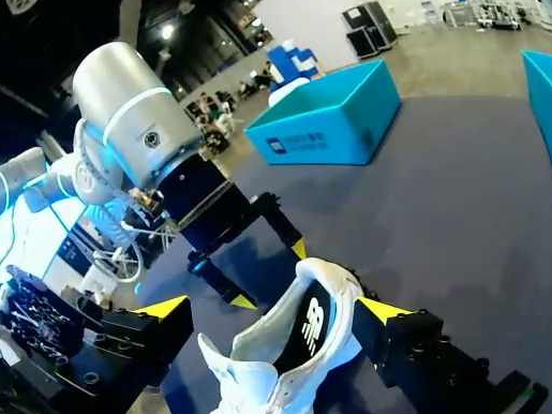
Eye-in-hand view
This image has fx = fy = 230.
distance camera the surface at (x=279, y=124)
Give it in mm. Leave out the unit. 531
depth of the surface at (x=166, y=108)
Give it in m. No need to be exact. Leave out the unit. 0.20
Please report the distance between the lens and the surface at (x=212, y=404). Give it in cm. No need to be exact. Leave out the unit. 24
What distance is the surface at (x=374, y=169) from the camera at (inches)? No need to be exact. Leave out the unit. 17
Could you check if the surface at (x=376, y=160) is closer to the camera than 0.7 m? Yep
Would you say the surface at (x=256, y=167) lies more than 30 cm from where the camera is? Yep
